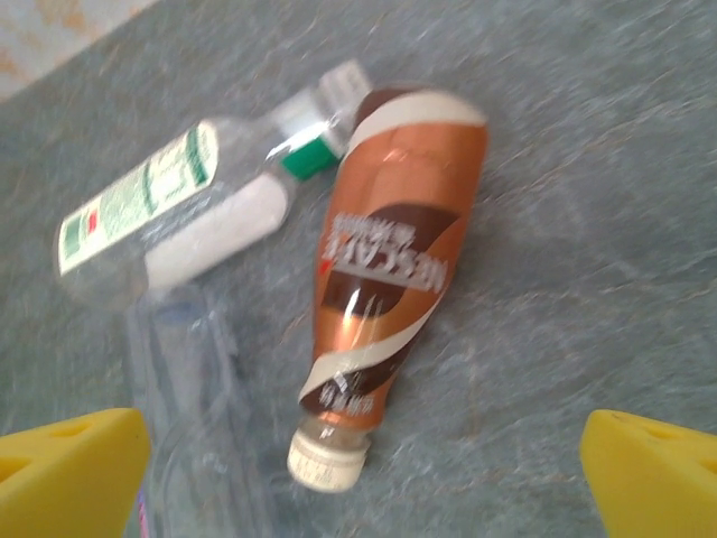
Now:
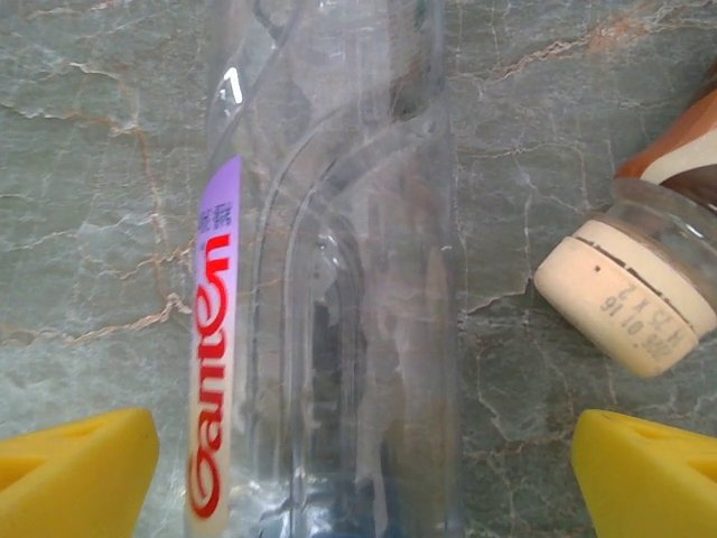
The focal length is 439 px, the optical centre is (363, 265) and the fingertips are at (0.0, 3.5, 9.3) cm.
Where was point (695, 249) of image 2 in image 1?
[335, 438]
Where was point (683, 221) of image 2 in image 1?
[321, 426]
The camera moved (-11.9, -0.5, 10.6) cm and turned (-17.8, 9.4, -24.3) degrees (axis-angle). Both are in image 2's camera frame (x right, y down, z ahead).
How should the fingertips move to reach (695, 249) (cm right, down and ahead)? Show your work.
In image 1: (335, 438)
Lens distortion: small
With the camera's turn undone = (335, 438) rotated by (17.8, -9.4, 24.3) degrees = (227, 260)
Disparity in x = 227 - 695 = -468 px
Pixels from centre = 227 - 363 = -136 px
Depth = (focal length * move right - pixels from centre * move ahead) / disparity = (439 * (-11.9) - (-136) * 10.6) / (-468) = (-5224.1 - (-1441.6)) / (-468) = -3782.5 / (-468) = 8.1 cm
Right of the camera = (x - centre x) * depth / focal length = (695 - 363) * 8.1 / 439 = 6.1 cm
Down from the camera = (y - centre y) * depth / focal length = (249 - 265) * 8.1 / 439 = -0.3 cm
From the fingertips = (right, down, depth) - fingertips = (6.1, -0.3, 8.1) - (0.0, 3.5, 9.3) = (6.1, -3.8, -1.2) cm
Between the fingers? no
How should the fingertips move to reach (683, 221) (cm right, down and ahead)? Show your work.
In image 1: (321, 426)
Lens distortion: small
With the camera's turn undone = (321, 426) rotated by (17.8, -9.4, 24.3) degrees = (218, 244)
Disparity in x = 218 - 683 = -465 px
Pixels from centre = 218 - 363 = -145 px
Depth = (focal length * move right - pixels from centre * move ahead) / disparity = (439 * (-11.9) - (-145) * 10.6) / (-465) = (-5224.1 - (-1537)) / (-465) = -3687.1 / (-465) = 7.9 cm
Right of the camera = (x - centre x) * depth / focal length = (683 - 363) * 7.9 / 439 = 5.8 cm
Down from the camera = (y - centre y) * depth / focal length = (221 - 265) * 7.9 / 439 = -0.8 cm
From the fingertips = (right, down, depth) - fingertips = (5.8, -0.8, 7.9) - (0.0, 3.5, 9.3) = (5.8, -4.3, -1.4) cm
Between the fingers? no
